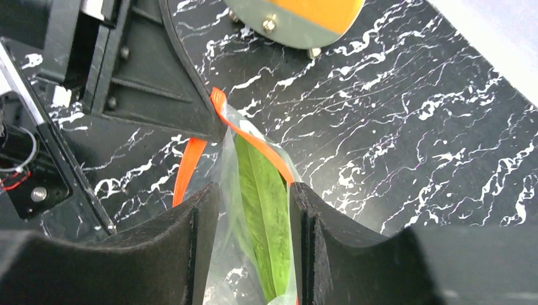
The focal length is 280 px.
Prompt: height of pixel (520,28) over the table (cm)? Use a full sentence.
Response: Relative to the table, the height of pixel (520,28) is 5.4 centimetres.

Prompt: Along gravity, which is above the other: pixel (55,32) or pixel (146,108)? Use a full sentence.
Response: The one that's higher is pixel (55,32).

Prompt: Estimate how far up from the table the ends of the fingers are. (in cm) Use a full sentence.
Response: The fingertips are 26.5 centimetres off the table.

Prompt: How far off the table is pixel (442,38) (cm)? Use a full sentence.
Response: Relative to the table, the height of pixel (442,38) is 0.0 centimetres.

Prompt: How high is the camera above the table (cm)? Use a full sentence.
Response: The lens's height over the table is 41.3 centimetres.

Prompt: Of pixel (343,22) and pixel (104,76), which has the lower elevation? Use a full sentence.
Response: Of pixel (343,22) and pixel (104,76), pixel (343,22) is lower.

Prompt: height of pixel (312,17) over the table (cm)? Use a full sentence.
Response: Pixel (312,17) is 10.3 centimetres above the table.

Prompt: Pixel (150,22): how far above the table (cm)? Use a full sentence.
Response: Relative to the table, the height of pixel (150,22) is 28.3 centimetres.

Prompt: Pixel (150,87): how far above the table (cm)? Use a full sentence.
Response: Measured up from the table, pixel (150,87) is at 26.2 centimetres.

